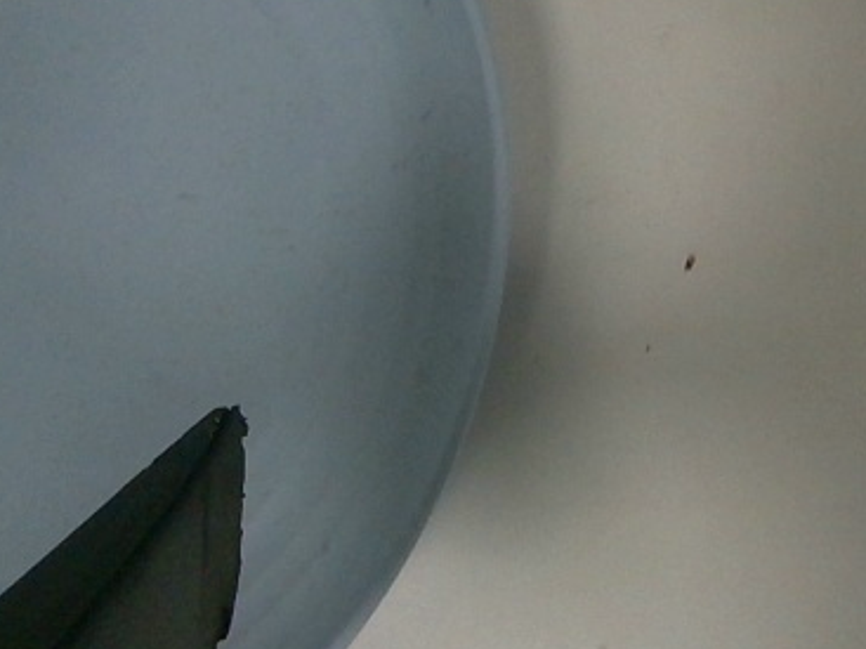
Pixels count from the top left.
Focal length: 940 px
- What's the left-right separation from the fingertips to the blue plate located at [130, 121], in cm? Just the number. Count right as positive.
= -8.5
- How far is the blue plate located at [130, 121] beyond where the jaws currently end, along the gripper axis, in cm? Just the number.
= 9.6
